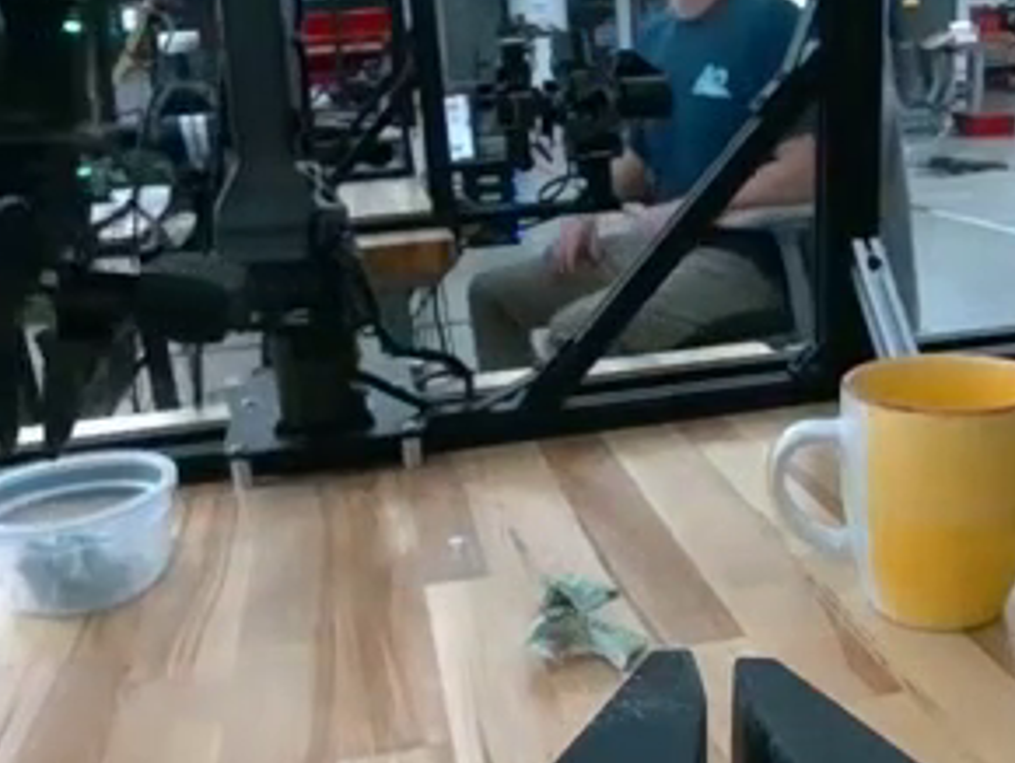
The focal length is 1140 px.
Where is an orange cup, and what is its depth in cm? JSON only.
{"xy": [939, 488], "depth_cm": 45.6}
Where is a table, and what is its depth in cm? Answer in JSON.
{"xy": [355, 670], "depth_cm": 49.0}
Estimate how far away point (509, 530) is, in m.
0.62
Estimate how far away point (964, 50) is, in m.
4.21
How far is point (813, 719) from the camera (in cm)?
8.9
